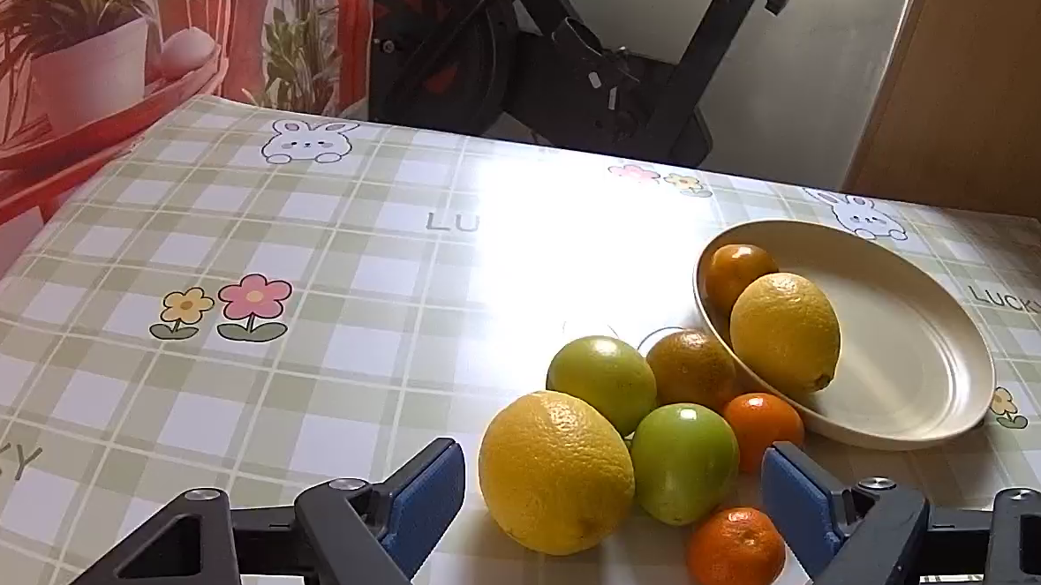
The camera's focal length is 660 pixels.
Which way, right or left in the camera's view, would the bright orange near (735, 550) move if kicked on the side turned away from the lemon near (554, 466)?
left
After a horizontal flip of the image, would the lemon sit on the left side of the bright orange near (735, 550)?
no
